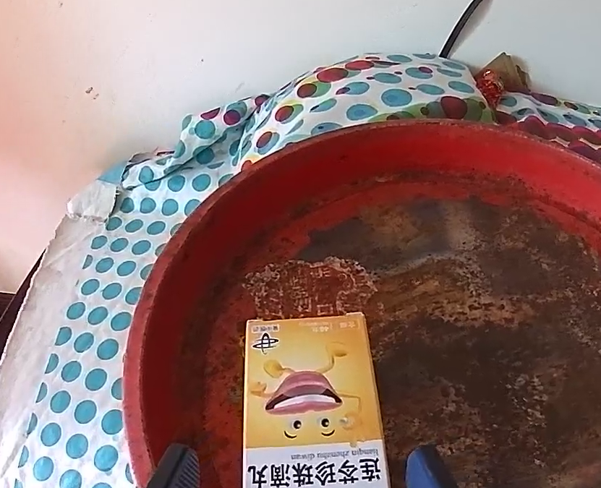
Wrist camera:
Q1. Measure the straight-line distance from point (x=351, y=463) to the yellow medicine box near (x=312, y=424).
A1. 20 mm

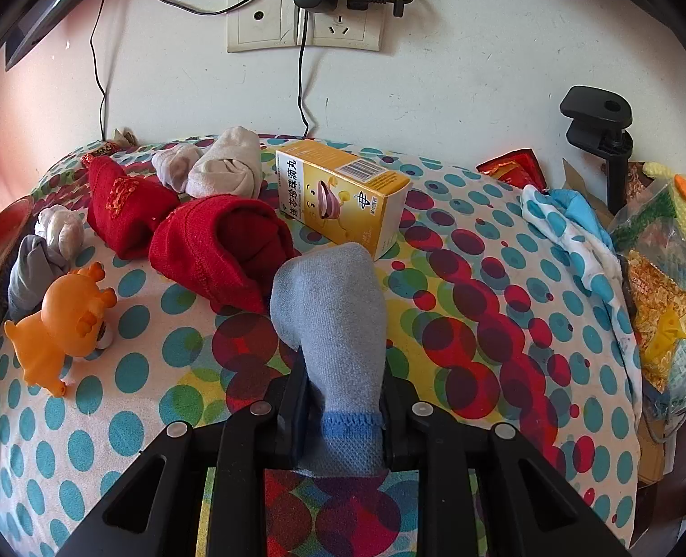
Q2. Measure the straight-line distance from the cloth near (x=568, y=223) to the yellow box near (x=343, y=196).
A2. 199 mm

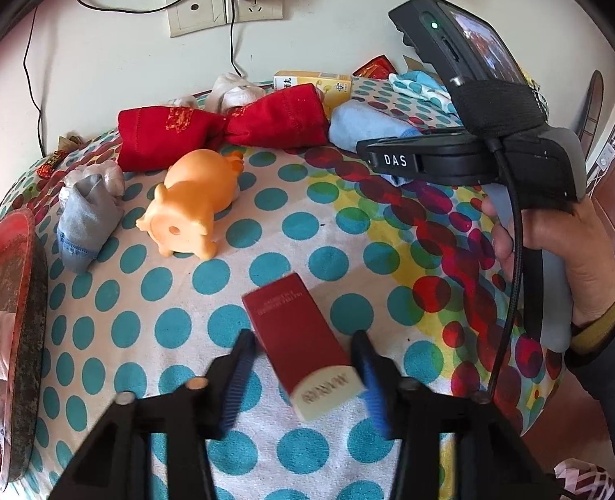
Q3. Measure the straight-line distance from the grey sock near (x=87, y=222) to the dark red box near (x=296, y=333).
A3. 164 mm

